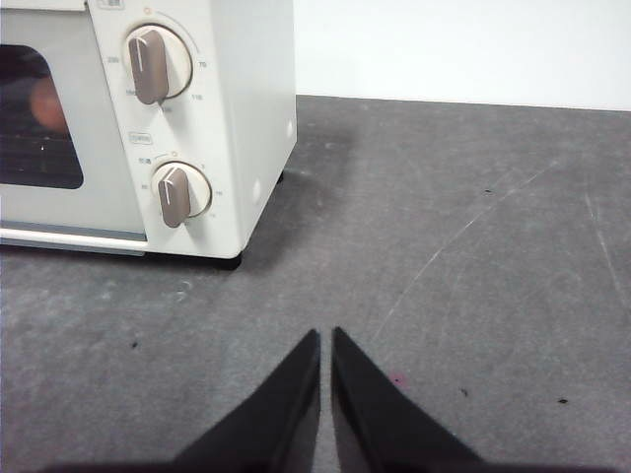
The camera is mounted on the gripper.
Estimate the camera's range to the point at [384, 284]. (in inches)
12.6 in
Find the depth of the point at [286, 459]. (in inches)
2.9 in
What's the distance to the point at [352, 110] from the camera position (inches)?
25.0 in
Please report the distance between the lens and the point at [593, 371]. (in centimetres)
25.9 cm
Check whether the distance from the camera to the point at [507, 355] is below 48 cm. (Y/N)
Y
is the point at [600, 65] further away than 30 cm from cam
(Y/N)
Y
